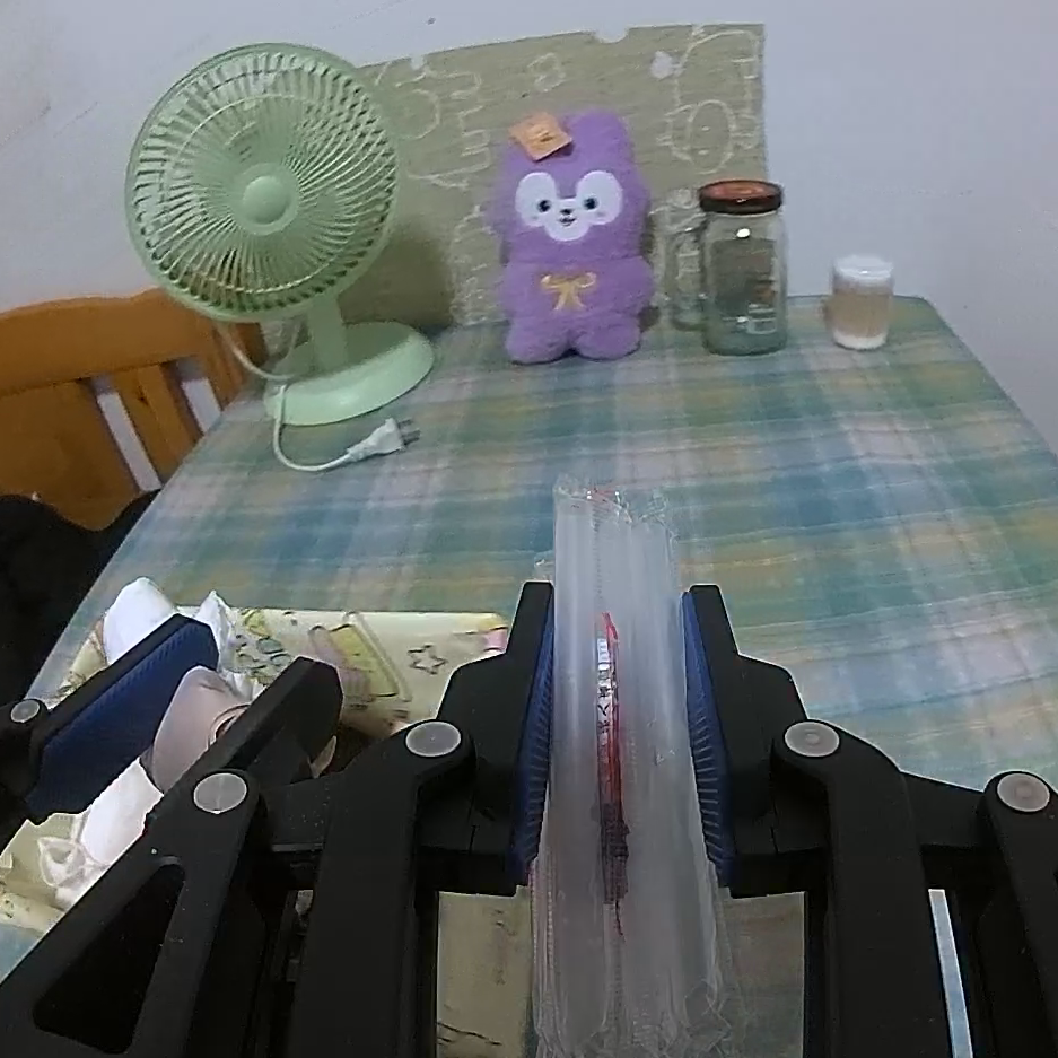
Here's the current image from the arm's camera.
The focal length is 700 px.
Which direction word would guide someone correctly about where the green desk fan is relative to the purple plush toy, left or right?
left
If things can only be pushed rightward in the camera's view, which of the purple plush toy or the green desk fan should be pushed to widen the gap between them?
the purple plush toy
